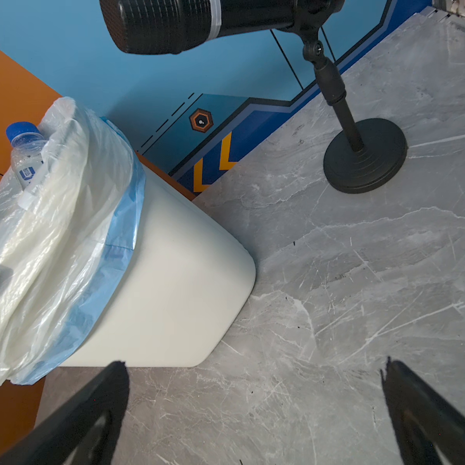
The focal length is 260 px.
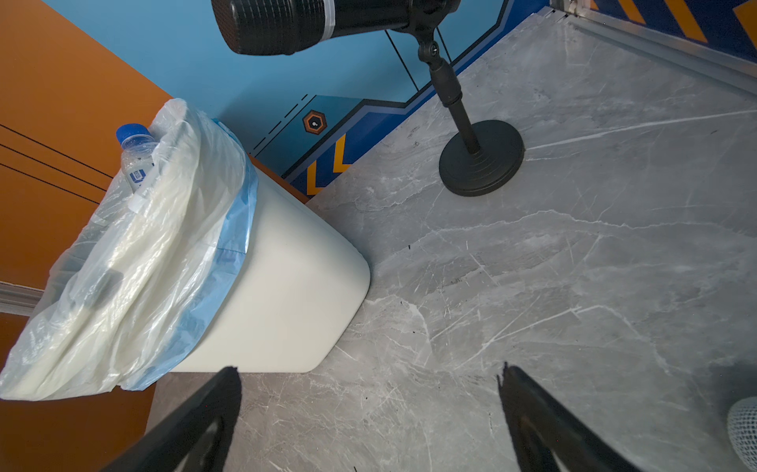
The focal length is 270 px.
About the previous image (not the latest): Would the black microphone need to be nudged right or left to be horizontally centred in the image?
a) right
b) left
a)
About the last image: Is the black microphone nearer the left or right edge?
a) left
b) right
a)
